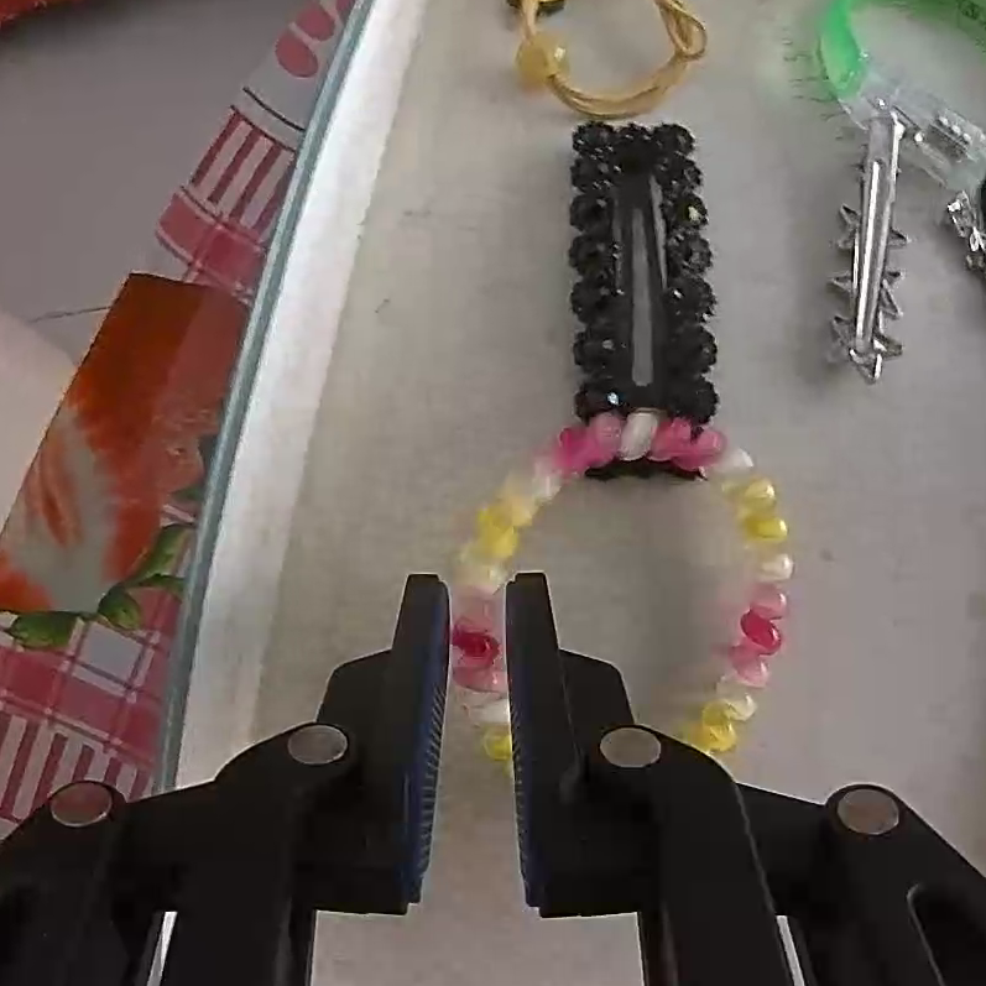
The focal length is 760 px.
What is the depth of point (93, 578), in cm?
14.3
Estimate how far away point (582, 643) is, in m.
0.138
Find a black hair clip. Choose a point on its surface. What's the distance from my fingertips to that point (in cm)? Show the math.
Where the fingertips would meet: pixel (479, 600), depth ~ 13.1 cm
Black hair clip: pixel (641, 256), depth ~ 15.3 cm
Forward = object depth - fingertip depth = 15.3 - 13.1 = 2.2 cm
Right of the fingertips ~ 3.3 cm
Down from the fingertips ~ -6.5 cm
Distance = sqrt(forward**2 + right**2 + down**2) = sqrt(2.2**2 + 3.3**2 + (-6.5)**2) = 7.6 cm
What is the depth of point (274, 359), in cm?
13.5
